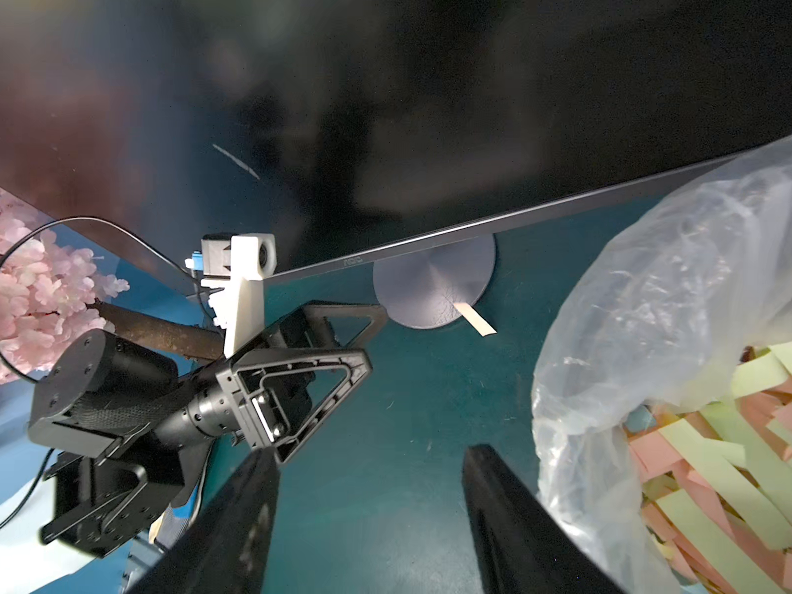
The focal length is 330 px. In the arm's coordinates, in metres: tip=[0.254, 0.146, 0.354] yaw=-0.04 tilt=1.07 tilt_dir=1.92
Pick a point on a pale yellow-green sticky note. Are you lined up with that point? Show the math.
Pale yellow-green sticky note: at (737, 568)
Going straight down, the gripper lands at: (553, 472)
Error right in the picture ≈ 0.103 m
Error up in the picture ≈ -0.047 m
Picture right, in the arm's axes = (cos(yaw), sin(yaw)) = (cos(-0.04), sin(-0.04)) = (0.999, -0.040)
Picture up, in the arm's axes = (-sin(yaw), cos(yaw)) = (0.040, 0.999)
Move = error right × picture right + error up × picture up = 0.103 × (0.999, -0.040) + (-0.047) × (0.040, 0.999) = (0.101, -0.051) m
New position = tip + move = (0.254, 0.146) + (0.101, -0.051) = (0.355, 0.095) m
Distance to move = √(0.101² + (-0.051)²) = 0.113 m
Lined up (within 0.02 m)? 0.113 ≥ 0.02, so no
